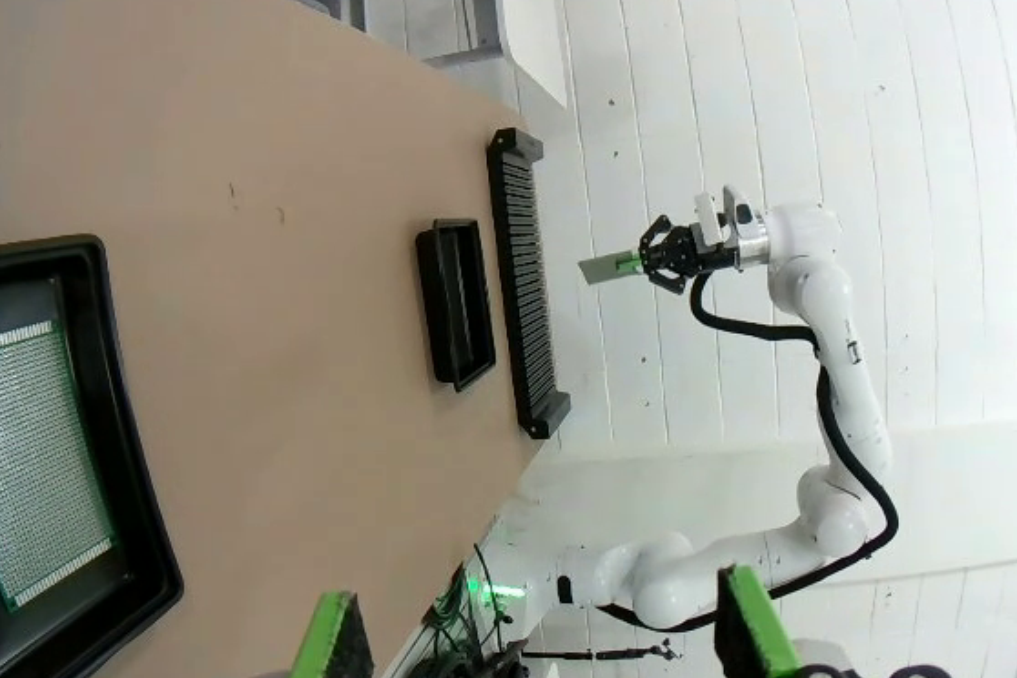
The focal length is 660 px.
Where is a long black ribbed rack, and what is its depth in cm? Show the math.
Location: (514, 152)
Edges: (511, 128), (545, 437)
Apparent size = √((545 − 511)² + (437 − 128)²) = 311 px
True size ≈ 47.9 cm
Depth = focal length × true size ÷ apparent size = 660 × 47.9 ÷ 311 = 101.7 cm
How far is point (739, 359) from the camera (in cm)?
207.5
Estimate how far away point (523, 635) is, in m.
1.203
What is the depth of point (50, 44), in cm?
23.0
